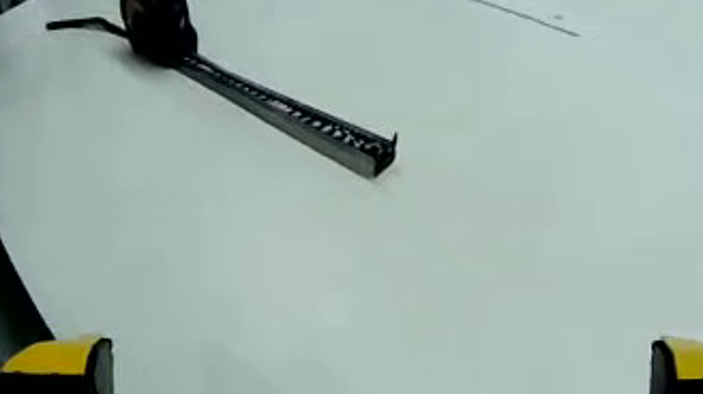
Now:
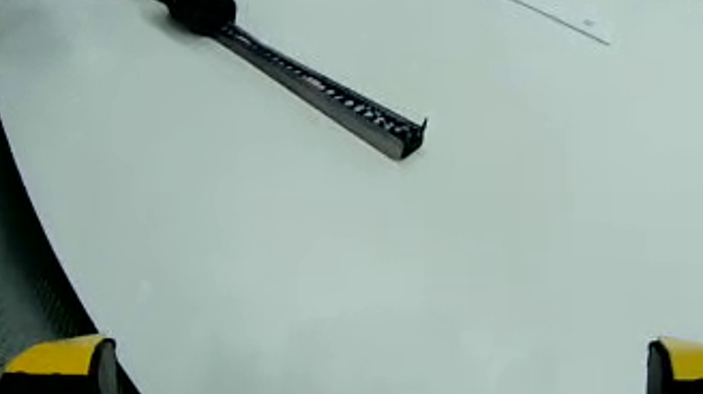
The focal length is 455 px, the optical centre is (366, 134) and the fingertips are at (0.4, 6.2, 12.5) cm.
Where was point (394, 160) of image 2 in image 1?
[367, 178]
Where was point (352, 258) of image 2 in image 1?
[333, 282]
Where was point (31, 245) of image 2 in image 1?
[10, 299]
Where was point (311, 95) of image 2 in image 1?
[278, 119]
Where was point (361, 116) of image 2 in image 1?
[329, 136]
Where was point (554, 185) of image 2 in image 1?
[535, 186]
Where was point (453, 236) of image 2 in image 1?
[434, 250]
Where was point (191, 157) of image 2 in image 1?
[162, 193]
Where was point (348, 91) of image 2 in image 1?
[314, 111]
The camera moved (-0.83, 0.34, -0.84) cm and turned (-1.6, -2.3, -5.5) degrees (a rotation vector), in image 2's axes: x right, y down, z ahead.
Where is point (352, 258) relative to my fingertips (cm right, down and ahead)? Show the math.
Match in image 1: (333, 282)
Lens distortion: too large to triangulate
Depth: about 26.1 cm
Right of the camera: about -0.8 cm
Down from the camera: about 7.3 cm
Offset = (right, down, depth) - fingertips = (-0.8, 7.3, 26.1) - (0.4, 6.2, 12.5) = (-1.2, 1.1, 13.6) cm
Between the fingers? no
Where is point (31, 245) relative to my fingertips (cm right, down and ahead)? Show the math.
Match in image 1: (10, 299)
Lens distortion: too large to triangulate
Depth: about 23.9 cm
Right of the camera: about -22.6 cm
Down from the camera: about 7.5 cm
Offset = (right, down, depth) - fingertips = (-22.6, 7.5, 23.9) - (0.4, 6.2, 12.5) = (-23.0, 1.3, 11.4) cm
Between the fingers? no
